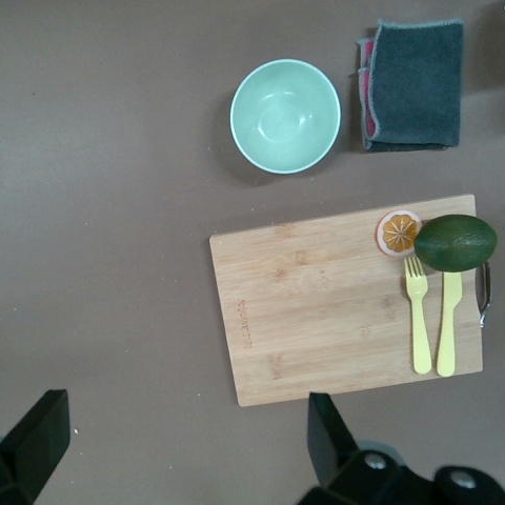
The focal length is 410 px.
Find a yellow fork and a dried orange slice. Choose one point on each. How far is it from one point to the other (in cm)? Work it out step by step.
Yellow fork: pixel (417, 317), depth ~ 51.6 cm
Dried orange slice: pixel (398, 233), depth ~ 49.5 cm
Gap across the image ~ 11.1 cm
Depth gap = 51.6 - 49.5 = 2.1 cm
Straight-line distance = sqrt(gap across the image**2 + depth gap**2) = sqrt(11.1**2 + 2.1**2) = 11.3 cm
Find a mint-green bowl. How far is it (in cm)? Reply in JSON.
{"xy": [285, 117], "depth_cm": 48.0}
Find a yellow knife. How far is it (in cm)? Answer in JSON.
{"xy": [448, 321], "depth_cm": 51.6}
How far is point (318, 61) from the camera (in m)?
0.479
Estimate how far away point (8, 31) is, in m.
0.481
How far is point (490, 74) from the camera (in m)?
0.476
